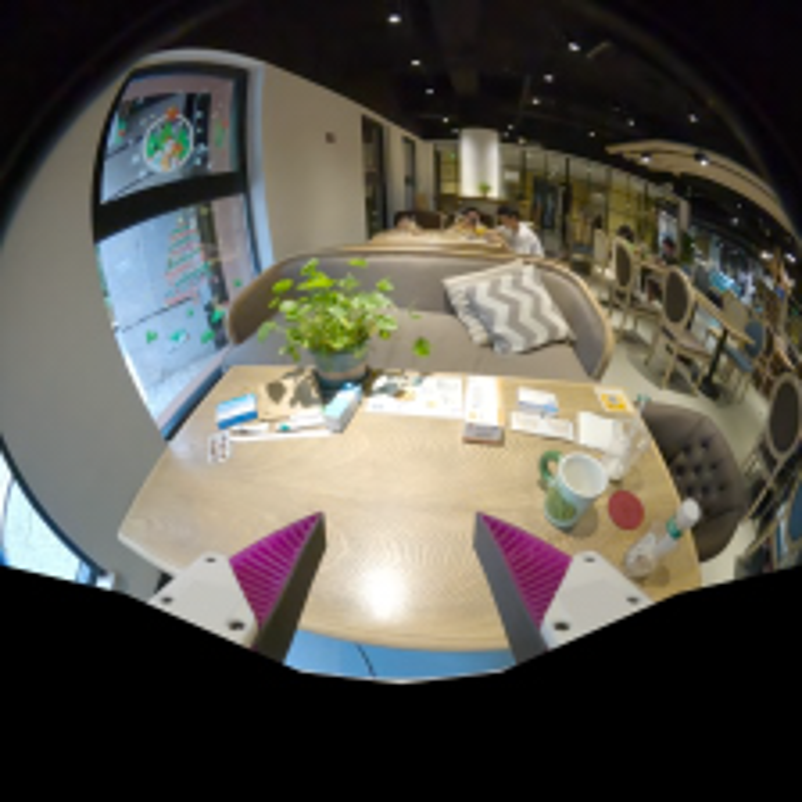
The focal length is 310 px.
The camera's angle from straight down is 51°.
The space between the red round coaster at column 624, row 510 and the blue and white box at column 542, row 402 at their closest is 23 cm.
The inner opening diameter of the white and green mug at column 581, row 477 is 8 cm.
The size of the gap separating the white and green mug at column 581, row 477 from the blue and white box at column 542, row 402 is 21 cm.
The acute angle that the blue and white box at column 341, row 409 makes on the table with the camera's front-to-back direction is 20°.
